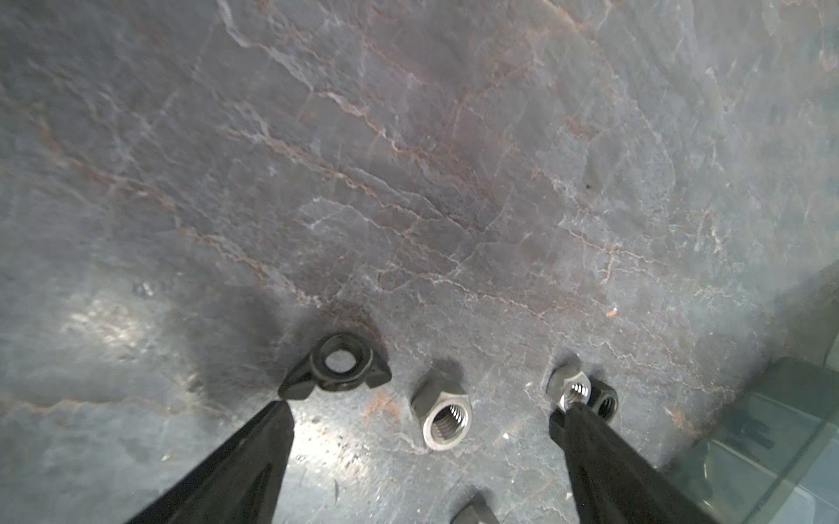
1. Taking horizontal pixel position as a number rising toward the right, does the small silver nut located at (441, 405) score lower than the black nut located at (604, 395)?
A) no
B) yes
B) yes
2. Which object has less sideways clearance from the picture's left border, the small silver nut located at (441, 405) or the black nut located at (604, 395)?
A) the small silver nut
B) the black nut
A) the small silver nut
